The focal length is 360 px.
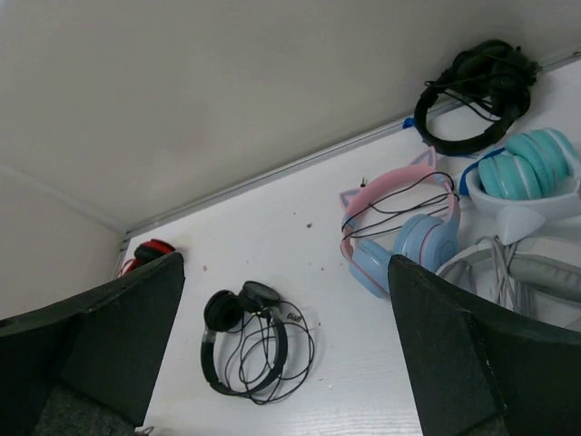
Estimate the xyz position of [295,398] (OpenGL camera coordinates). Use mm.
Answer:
(-4, -256, -496)

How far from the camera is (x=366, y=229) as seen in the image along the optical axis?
57.7 centimetres

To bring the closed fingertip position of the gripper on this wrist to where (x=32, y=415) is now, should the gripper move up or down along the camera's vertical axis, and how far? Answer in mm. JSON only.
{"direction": "down", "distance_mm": 19}

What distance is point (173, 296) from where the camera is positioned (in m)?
0.137

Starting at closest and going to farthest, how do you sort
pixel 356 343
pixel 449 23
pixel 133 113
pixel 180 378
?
pixel 356 343 → pixel 449 23 → pixel 180 378 → pixel 133 113

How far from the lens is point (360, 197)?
1.922ft

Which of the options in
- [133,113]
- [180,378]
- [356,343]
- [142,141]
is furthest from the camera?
[142,141]

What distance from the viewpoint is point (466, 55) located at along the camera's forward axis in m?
0.552

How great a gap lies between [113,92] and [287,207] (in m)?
0.391

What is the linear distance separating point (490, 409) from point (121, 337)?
9.1 cm

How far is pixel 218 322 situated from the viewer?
58.7 cm

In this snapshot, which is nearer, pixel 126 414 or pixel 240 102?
pixel 126 414

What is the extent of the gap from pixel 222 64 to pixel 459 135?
41.0 centimetres

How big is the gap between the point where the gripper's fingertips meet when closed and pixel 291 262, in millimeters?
483

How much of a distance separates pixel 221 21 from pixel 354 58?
21.9 centimetres

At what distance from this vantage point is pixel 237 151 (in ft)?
2.546

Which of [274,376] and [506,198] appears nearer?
[506,198]

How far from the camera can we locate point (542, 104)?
0.520 meters

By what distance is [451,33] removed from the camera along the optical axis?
1.781 ft

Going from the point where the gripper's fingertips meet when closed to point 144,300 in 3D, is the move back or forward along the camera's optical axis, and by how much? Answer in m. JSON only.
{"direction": "back", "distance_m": 0.038}

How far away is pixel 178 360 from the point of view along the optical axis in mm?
653

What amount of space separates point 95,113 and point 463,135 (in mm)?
685

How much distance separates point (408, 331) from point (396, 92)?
593 mm

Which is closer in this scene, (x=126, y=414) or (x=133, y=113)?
(x=126, y=414)

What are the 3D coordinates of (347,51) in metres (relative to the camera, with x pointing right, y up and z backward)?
(0.079, 0.267, -0.576)

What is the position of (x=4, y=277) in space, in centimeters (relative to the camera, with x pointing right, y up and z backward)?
(-65.6, -13.8, -78.7)

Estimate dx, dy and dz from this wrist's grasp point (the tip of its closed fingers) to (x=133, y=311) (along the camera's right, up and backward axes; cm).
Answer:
(-4.3, -0.9, 4.5)
